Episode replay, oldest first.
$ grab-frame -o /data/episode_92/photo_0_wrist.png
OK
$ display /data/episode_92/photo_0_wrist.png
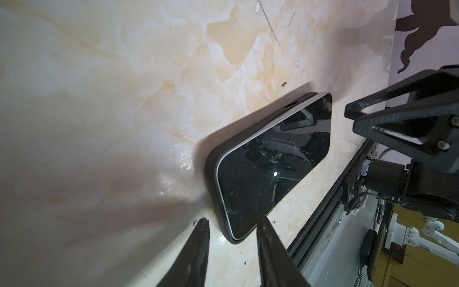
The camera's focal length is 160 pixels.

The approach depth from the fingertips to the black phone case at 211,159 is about 2.1 centimeters.
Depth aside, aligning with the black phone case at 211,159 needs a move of 1.2 centimeters to the left and 3.2 centimeters up.
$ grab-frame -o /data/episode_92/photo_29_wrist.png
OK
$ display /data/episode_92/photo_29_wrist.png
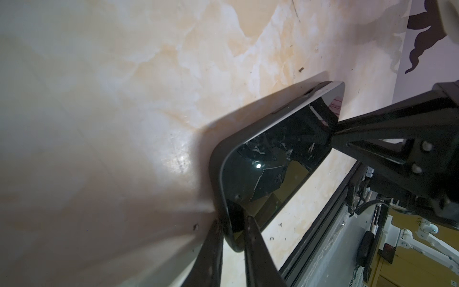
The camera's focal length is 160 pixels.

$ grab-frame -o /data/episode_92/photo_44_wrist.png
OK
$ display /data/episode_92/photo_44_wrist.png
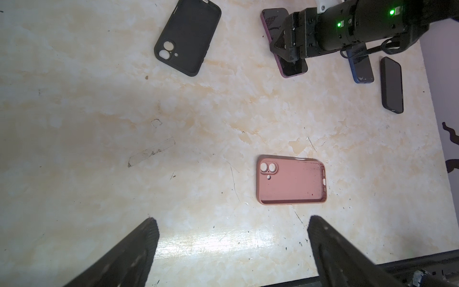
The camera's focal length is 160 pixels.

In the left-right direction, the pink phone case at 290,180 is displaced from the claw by 11.3 centimeters to the right.
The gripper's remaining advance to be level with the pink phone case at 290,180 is 17.3 centimeters.
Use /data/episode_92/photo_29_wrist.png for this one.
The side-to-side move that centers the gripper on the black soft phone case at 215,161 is 0.7 centimeters to the left.
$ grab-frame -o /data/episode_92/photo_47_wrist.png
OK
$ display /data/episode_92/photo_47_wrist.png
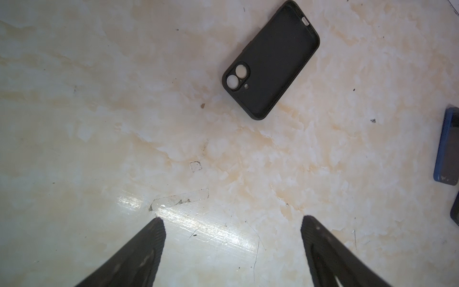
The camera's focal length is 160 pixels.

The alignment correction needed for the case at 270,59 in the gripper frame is 5.5 centimeters to the right and 7.8 centimeters up.
